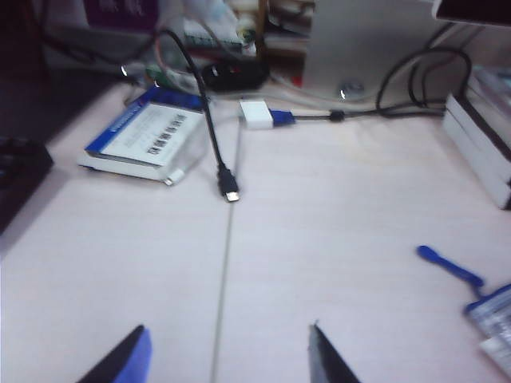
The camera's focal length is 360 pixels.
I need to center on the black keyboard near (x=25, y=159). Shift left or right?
Left!

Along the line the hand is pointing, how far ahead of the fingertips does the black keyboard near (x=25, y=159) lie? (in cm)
About 26.8 centimetres along the axis.

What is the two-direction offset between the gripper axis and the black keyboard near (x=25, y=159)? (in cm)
The gripper should go 23.0 centimetres left and 6.9 centimetres down.

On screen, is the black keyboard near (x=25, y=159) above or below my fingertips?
The black keyboard near (x=25, y=159) appears above the fingertips in the photo.

